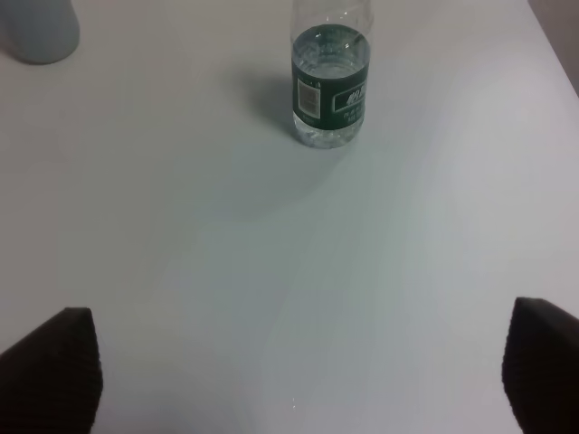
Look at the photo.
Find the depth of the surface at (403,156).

Roughly 16.2 inches.

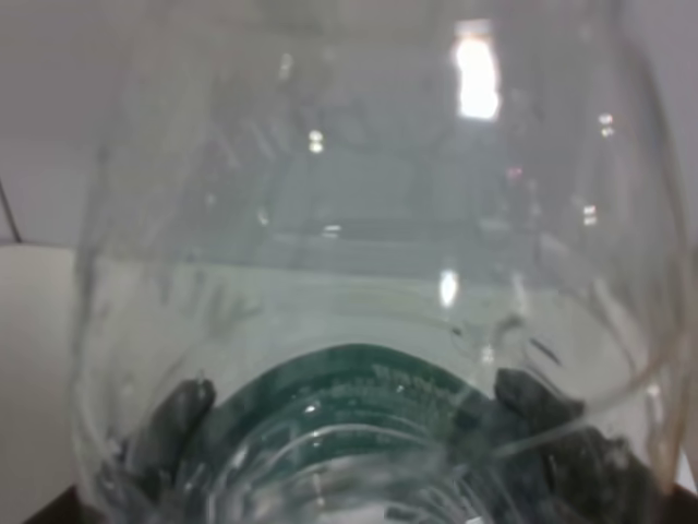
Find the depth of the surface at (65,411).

Roughly 11.1 inches.

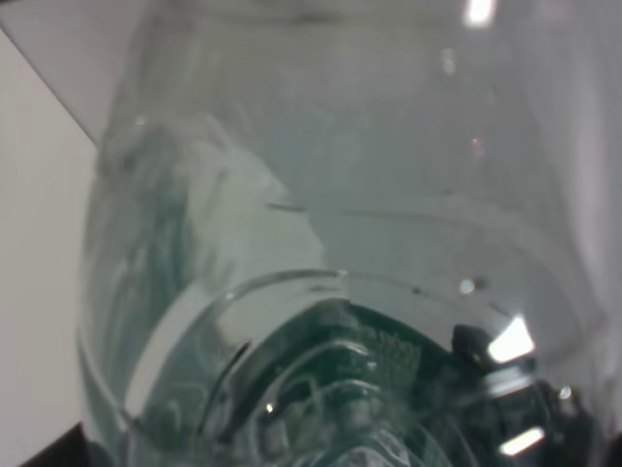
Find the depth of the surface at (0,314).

Roughly 7.2 inches.

